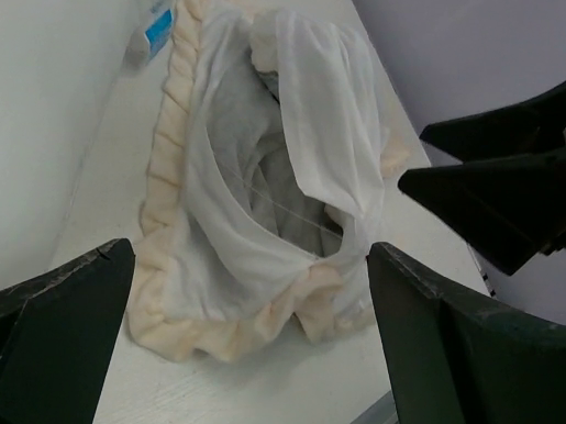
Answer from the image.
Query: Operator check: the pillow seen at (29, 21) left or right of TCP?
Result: left
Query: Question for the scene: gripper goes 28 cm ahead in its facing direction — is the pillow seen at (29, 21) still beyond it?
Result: no
